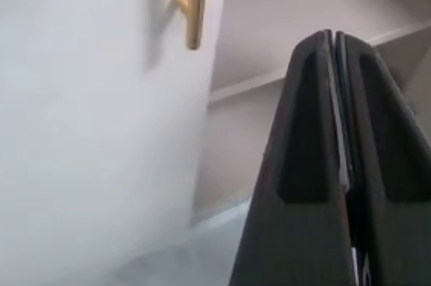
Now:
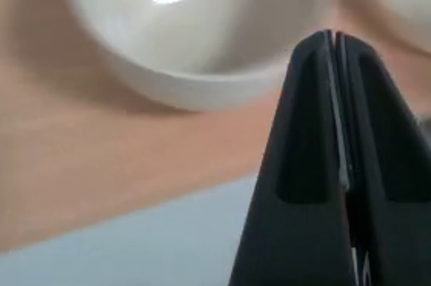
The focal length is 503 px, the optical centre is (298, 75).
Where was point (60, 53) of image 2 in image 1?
out of view
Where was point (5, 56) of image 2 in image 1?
out of view
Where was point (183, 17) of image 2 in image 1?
out of view
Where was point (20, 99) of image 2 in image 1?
out of view
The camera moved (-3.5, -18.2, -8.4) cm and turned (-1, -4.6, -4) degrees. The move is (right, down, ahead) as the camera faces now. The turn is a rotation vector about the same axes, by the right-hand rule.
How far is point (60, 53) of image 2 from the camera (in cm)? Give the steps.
Match in image 1: out of view, so can't triangulate
Depth by eye: about 32.8 cm
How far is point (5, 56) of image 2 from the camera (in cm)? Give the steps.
Match in image 1: out of view, so can't triangulate
Depth by eye: about 31.6 cm
